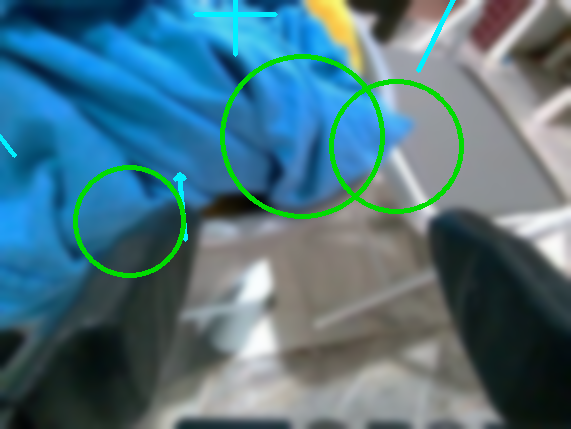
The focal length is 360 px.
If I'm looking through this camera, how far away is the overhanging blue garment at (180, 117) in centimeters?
Around 13.6 cm
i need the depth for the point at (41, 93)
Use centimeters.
Around 11.9 cm
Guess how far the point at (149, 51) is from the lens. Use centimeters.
Around 13.7 cm
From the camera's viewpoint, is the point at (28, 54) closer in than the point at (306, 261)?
Yes
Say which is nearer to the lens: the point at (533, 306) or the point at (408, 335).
The point at (533, 306)
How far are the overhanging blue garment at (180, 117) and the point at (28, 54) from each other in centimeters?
Around 5.0 cm
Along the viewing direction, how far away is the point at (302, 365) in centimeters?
Around 77.1 cm
